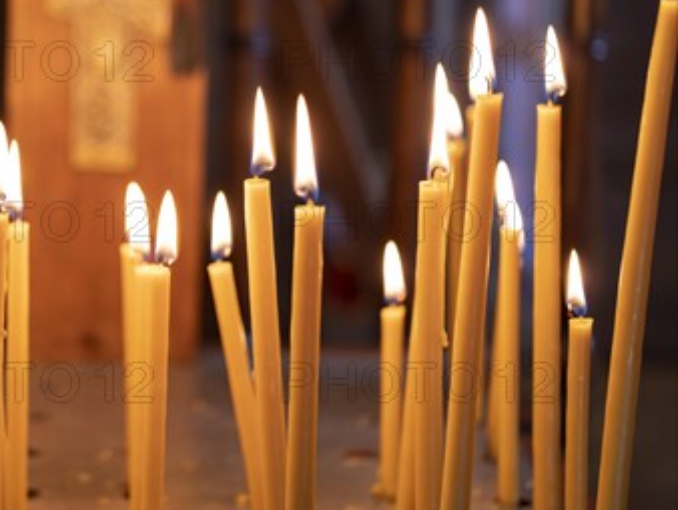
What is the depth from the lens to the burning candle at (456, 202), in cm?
95.5
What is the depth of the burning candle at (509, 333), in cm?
97.0
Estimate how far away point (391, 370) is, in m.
0.963
